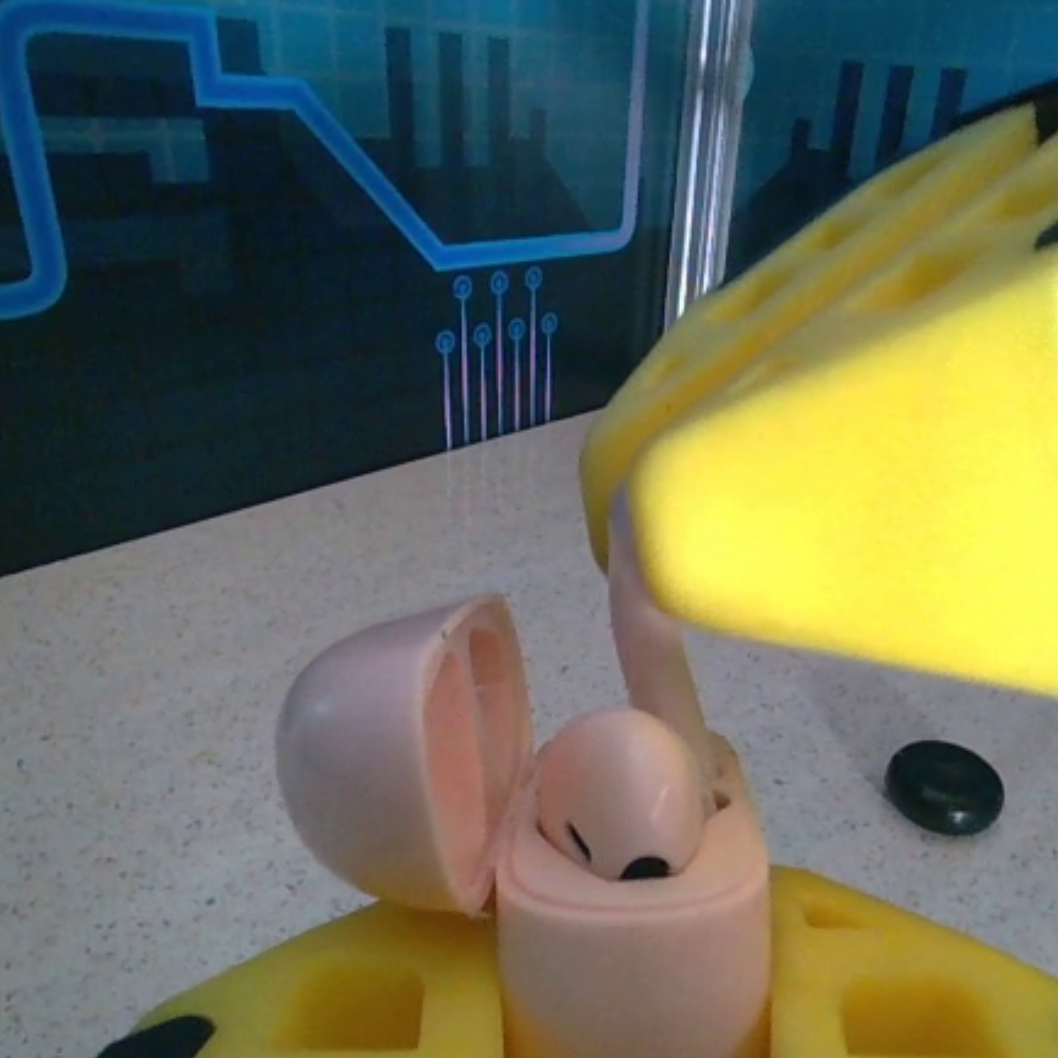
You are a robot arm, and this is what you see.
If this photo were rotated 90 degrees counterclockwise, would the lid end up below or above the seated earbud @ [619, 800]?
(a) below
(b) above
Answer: (a)
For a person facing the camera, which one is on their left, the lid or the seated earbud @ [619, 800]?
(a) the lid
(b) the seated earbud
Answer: (b)
